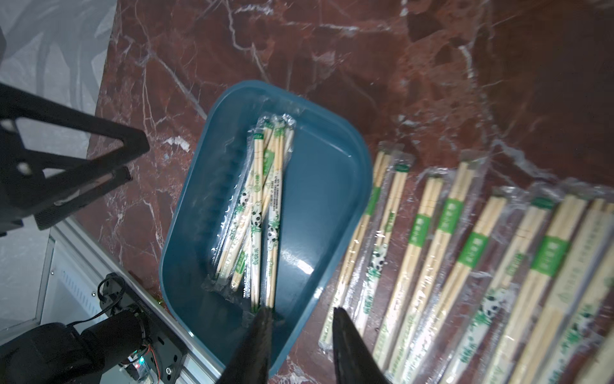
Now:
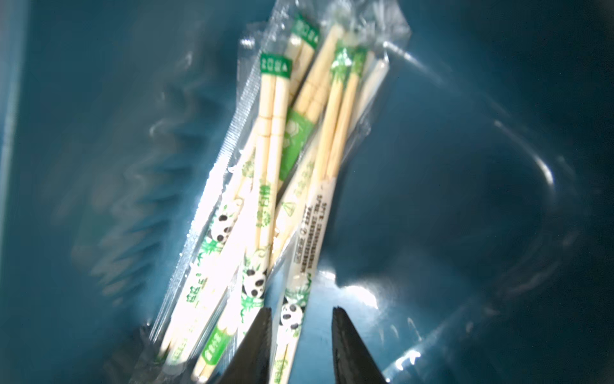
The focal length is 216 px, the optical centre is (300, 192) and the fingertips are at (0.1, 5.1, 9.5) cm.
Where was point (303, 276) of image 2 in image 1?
[274, 212]
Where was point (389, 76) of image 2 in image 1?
[295, 134]
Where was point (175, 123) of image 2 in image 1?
[229, 158]
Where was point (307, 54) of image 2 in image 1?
[269, 131]
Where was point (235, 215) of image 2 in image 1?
[249, 192]
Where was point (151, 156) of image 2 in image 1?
[221, 168]
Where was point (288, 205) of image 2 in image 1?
[266, 183]
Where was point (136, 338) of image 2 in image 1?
[204, 267]
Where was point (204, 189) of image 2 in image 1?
[237, 184]
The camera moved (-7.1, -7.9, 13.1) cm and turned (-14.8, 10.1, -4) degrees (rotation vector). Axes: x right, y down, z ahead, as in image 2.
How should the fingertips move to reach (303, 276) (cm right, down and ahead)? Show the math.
Same point in image 1: (274, 212)
Lens distortion: small
Without the rotation = (274, 212) rotated by (14.8, -10.1, 4) degrees = (234, 152)
Parallax in y = 152 - 276 = -124 px
Pixels from centre = 152 - 192 = -40 px
Depth = (focal length * move down - pixels from centre * move ahead) / parallax = (216 * (-7.9) - (-40) * 13.1) / (-124) = (-1706.4 - (-524)) / (-124) = -1182.4 / (-124) = 9.5 cm
Right of the camera ≈ 0.1 cm
Down from the camera ≈ 3.5 cm
From the fingertips = (right, down, depth) - fingertips = (0.1, 3.5, 9.5) - (0.1, 5.1, 9.5) = (0.0, -1.6, 0.0) cm
Is that point where the fingertips would close? maybe
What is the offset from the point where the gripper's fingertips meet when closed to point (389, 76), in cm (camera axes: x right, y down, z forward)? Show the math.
Same point in image 1: (295, 134)
Lens distortion: small
Without the rotation = (295, 134) rotated by (14.8, -10.1, 4) degrees = (260, 64)
Parallax in x = 260 - 389 = -129 px
Pixels from centre = 260 - 300 = -40 px
Depth = (focal length * move right - pixels from centre * move ahead) / parallax = (216 * (-7.1) - (-40) * 13.1) / (-129) = (-1533.6 - (-524)) / (-129) = -1009.6 / (-129) = 7.8 cm
Right of the camera ≈ 3.2 cm
Down from the camera ≈ -3.9 cm
From the fingertips = (right, down, depth) - fingertips = (3.2, -3.9, 7.8) - (0.1, 5.1, 9.5) = (3.1, -9.0, -1.7) cm
Is that point where the fingertips would close? no
